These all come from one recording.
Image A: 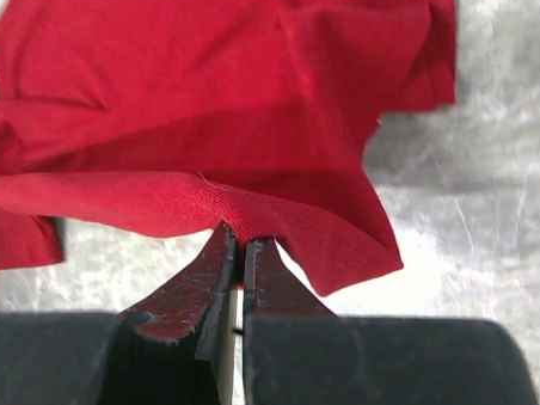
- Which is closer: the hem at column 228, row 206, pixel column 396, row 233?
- the hem at column 228, row 206
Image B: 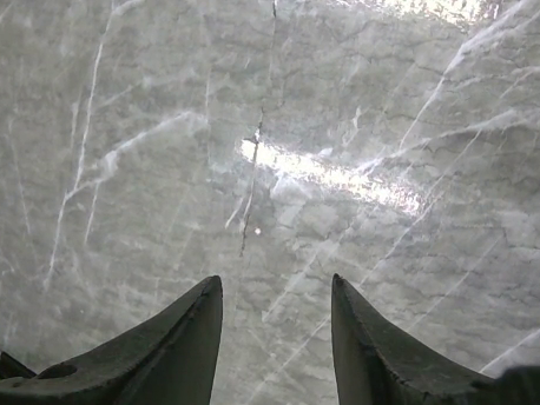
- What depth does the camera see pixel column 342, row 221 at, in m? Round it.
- 0.24 meters
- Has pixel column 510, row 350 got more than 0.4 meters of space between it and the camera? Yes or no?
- no
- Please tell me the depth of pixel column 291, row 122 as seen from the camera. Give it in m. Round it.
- 0.24 meters
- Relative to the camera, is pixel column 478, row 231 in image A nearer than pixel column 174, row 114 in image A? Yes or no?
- yes
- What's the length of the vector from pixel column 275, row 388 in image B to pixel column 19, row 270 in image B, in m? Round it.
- 0.27 meters
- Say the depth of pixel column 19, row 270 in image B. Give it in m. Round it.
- 0.43 meters
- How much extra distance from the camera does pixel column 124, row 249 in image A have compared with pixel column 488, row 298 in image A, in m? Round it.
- 0.16 meters
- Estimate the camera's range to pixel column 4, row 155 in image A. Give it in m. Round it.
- 0.51 meters
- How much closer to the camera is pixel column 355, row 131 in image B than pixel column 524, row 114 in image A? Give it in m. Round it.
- 0.04 meters
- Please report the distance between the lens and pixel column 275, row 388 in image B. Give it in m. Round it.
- 0.30 meters
